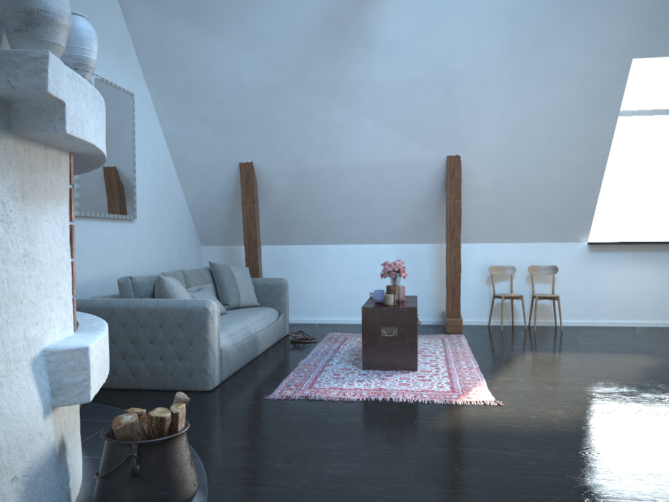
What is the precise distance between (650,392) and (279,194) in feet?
13.6

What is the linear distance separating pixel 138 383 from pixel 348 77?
3342 millimetres

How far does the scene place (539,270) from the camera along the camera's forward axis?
6.53m

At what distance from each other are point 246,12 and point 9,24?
3.74 meters

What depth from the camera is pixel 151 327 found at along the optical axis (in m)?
3.92

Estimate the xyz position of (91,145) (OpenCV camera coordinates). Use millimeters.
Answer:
(-894, -387, 2128)

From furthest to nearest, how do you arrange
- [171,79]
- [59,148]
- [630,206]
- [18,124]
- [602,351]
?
[630,206]
[171,79]
[602,351]
[59,148]
[18,124]

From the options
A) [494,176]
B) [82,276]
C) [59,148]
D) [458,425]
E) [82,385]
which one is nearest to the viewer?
[82,385]

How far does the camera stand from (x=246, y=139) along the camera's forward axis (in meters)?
6.10

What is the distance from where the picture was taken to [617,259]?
6.51 metres

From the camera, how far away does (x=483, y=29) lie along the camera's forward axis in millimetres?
5095

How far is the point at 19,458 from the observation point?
5.80 feet

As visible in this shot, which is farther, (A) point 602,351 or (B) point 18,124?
(A) point 602,351

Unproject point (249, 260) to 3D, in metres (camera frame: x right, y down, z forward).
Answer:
(-0.95, 0.11, 6.49)

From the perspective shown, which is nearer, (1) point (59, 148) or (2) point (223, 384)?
(1) point (59, 148)

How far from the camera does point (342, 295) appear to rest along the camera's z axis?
6.97 metres

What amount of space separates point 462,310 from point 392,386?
3.02m

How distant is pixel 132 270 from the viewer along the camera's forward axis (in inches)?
216

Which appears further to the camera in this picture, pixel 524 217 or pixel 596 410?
pixel 524 217

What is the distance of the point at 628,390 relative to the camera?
3.81 meters

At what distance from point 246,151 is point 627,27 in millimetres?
3762

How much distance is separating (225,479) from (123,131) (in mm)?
3759

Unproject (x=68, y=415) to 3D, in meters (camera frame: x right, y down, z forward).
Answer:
(-1.02, 0.63, 2.23)
